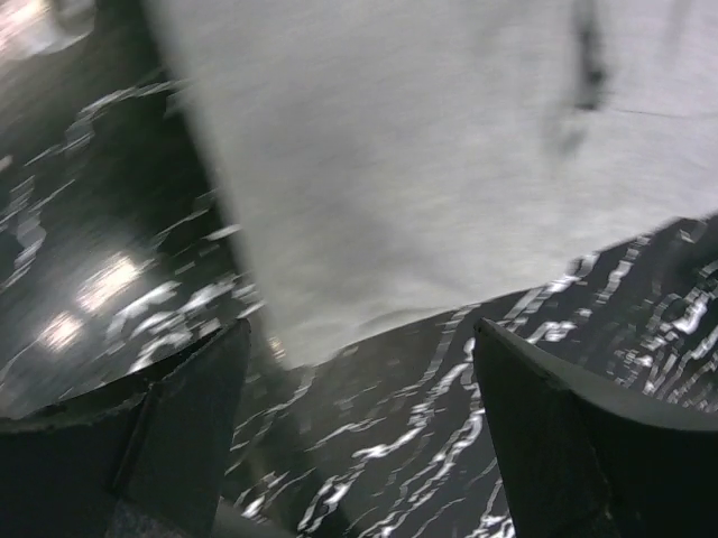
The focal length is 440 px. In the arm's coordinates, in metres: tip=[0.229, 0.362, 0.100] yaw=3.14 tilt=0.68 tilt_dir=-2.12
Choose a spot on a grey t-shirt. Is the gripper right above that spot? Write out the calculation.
Grey t-shirt: at (417, 165)
Going straight down, the gripper lands at: (296, 266)
Error right in the image ≈ 0.058 m
Error up in the image ≈ 0.049 m
Image right, in the arm's axes = (cos(yaw), sin(yaw)) = (cos(3.14), sin(3.14)) = (-1.000, 0.002)
Image up, in the arm's axes = (-sin(yaw), cos(yaw)) = (-0.002, -1.000)
Move = error right * image right + error up * image up = 0.058 * (-1.000, 0.002) + 0.049 * (-0.002, -1.000) = (-0.058, -0.049) m
Goal = tip + move = (0.229, 0.362) + (-0.058, -0.049) = (0.171, 0.313) m
Distance to move = sqrt((-0.058)^2 + (-0.049)^2) = 0.076 m
Lined up (within 0.02 m)? 0.076 >= 0.02, so no
